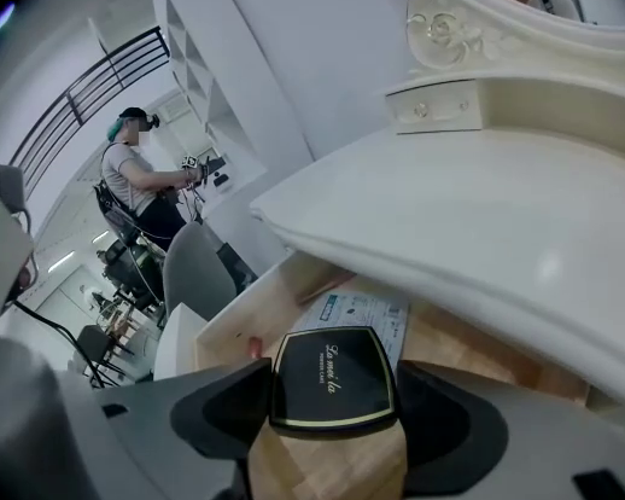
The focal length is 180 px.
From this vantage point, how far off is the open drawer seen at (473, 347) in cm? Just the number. 12
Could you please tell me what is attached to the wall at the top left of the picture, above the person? It is a dark railing with several parallel bars.
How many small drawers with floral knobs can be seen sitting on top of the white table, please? Just one.
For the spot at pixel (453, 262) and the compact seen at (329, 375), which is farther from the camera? compact seen at (329, 375)
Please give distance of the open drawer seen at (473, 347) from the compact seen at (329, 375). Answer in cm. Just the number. 16
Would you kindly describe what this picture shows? A gripper holds a black and gold case over an open wooden drawer of an ornate white dressing table, while a person wearing headgear works in the background.
